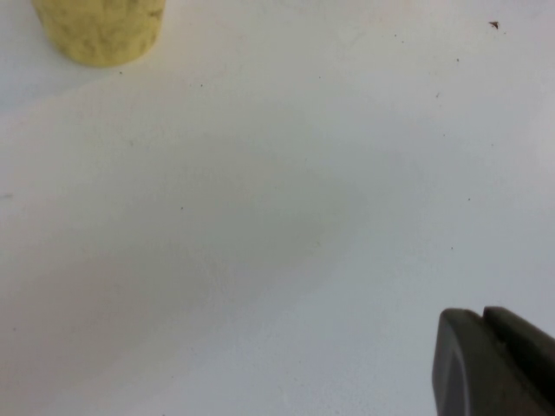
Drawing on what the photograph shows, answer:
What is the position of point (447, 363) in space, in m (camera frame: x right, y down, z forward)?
(0.035, 0.030, 0.107)

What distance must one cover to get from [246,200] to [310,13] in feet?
0.438

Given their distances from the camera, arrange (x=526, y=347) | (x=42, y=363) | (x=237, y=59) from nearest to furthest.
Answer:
(x=526, y=347) < (x=42, y=363) < (x=237, y=59)

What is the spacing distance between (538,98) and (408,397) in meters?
0.202

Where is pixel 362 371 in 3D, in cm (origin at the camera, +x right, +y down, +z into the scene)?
(3.9, 6.9, 23.3)

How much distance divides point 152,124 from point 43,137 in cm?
5.2

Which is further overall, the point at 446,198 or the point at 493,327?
the point at 446,198

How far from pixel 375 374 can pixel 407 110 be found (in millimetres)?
149

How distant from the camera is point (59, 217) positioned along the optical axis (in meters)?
0.243

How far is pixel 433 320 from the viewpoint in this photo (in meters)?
0.247

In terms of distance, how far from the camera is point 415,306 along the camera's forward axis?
0.816ft

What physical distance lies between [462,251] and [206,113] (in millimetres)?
149

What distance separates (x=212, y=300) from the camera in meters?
0.235

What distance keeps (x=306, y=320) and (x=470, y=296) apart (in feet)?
0.270

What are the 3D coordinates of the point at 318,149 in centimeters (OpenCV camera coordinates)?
(2.4, -3.5, 27.8)

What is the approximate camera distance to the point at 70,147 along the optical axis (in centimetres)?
25.9

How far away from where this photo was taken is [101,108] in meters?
0.270

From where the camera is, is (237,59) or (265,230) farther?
(237,59)

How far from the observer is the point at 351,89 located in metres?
0.298

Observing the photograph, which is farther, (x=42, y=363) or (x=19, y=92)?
(x=19, y=92)

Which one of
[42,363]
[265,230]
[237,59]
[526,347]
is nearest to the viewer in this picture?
[526,347]

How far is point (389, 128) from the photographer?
291mm

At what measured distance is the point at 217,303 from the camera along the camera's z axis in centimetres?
23.5
